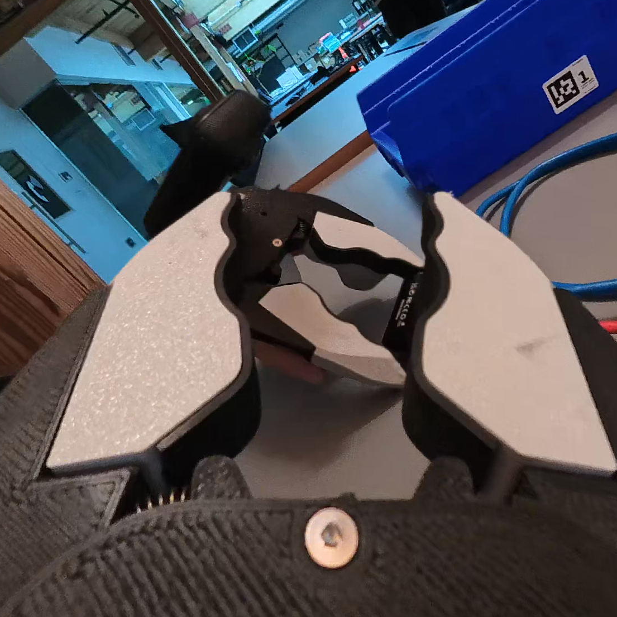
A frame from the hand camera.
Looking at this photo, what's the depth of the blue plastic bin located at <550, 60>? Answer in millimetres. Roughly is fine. 314
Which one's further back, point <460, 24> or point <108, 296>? point <460, 24>
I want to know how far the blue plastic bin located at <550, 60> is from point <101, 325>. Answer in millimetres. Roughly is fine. 380
